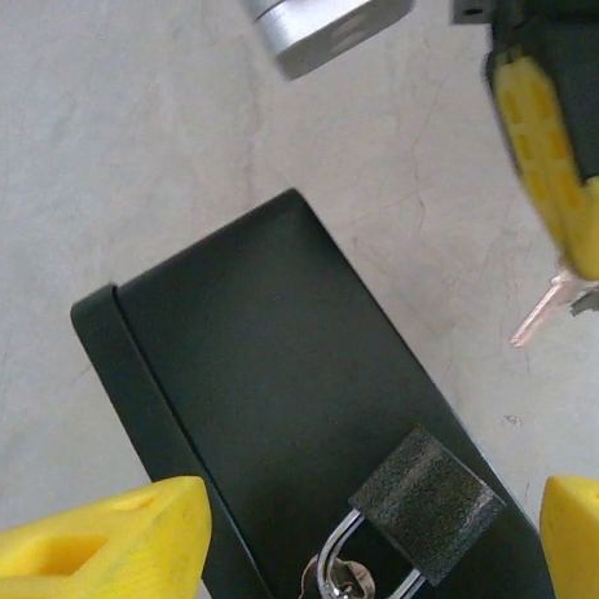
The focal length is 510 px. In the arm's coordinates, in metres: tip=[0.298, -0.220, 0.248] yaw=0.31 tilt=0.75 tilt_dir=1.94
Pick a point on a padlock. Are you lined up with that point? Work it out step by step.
Padlock: pixel (426, 498)
Spot straight below the gripper: (384, 492)
Gap right in the picture ≈ 0.011 m
Gap up in the picture ≈ -0.002 m
Picture right, in the arm's axes = (cos(yaw), sin(yaw)) = (cos(0.31), sin(0.31)) = (0.952, 0.305)
Picture up, in the arm's axes = (-sin(yaw), cos(yaw)) = (-0.305, 0.952)
Move = gap right * picture right + gap up * picture up = 0.011 * (0.952, 0.305) + (-0.002) * (-0.305, 0.952) = (0.011, 0.001) m
Goal = tip + move = (0.298, -0.220) + (0.011, 0.001) = (0.309, -0.219) m
Distance to move = sqrt(0.011^2 + 0.001^2) = 0.011 m
Lined up (within 0.02 m)? 0.011 < 0.02, so yes
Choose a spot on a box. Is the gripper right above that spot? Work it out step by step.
Box: pixel (263, 388)
Spot straight below the gripper: (384, 492)
Gap right in the picture ≈ -0.037 m
Gap up in the picture ≈ 0.030 m
Picture right, in the arm's axes = (cos(yaw), sin(yaw)) = (cos(0.31), sin(0.31)) = (0.952, 0.305)
Picture up, in the arm's axes = (-sin(yaw), cos(yaw)) = (-0.305, 0.952)
Move = gap right * picture right + gap up * picture up = -0.037 * (0.952, 0.305) + 0.030 * (-0.305, 0.952) = (-0.044, 0.017) m
Goal = tip + move = (0.298, -0.220) + (-0.044, 0.017) = (0.254, -0.203) m
Distance to move = sqrt((-0.044)^2 + 0.017^2) = 0.047 m
Lined up (within 0.02 m)? 0.047 >= 0.02, so no
